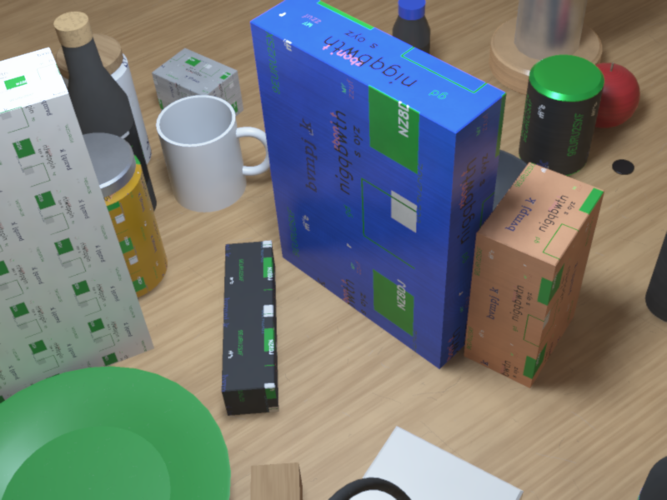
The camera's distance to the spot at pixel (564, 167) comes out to 93.7cm.
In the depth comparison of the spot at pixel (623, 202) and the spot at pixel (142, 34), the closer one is the spot at pixel (623, 202).
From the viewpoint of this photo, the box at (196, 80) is 99.9cm away.
